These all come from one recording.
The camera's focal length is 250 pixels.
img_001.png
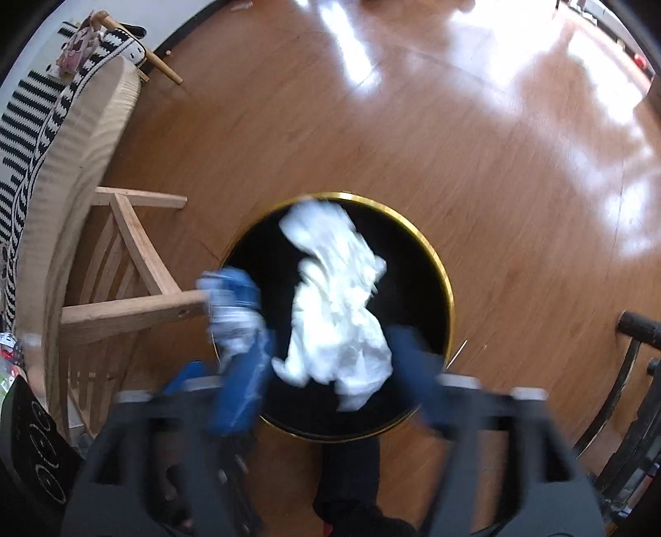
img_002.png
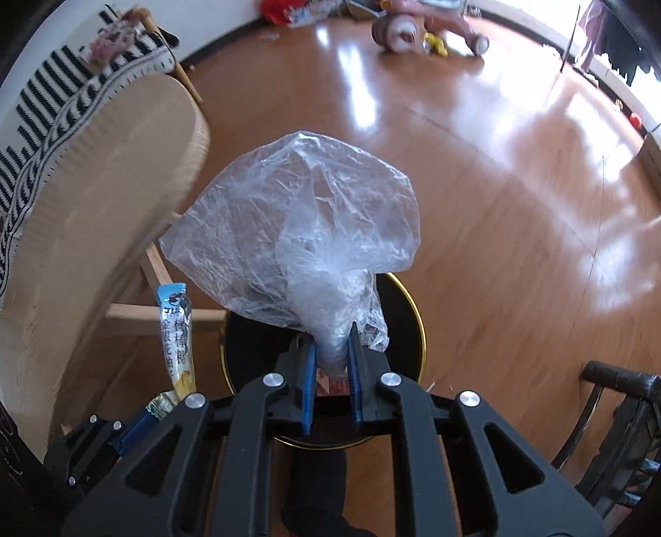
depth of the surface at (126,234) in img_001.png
Judging by eye, the surface at (126,234) in img_001.png is 33.0 cm from the camera.
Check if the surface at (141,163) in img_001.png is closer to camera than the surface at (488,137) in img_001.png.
nope
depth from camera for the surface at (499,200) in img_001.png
The surface at (499,200) in img_001.png lies at roughly 42.4 cm from the camera.
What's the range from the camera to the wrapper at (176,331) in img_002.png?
Measured from the camera, the wrapper at (176,331) in img_002.png is 12.0 cm away.
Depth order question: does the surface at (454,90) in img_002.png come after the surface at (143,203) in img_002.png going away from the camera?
yep
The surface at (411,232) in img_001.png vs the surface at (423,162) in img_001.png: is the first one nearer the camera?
yep
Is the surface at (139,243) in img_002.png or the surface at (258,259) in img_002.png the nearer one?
Comparing how far the surface at (139,243) in img_002.png and the surface at (258,259) in img_002.png are from the camera, the nearer is the surface at (258,259) in img_002.png.
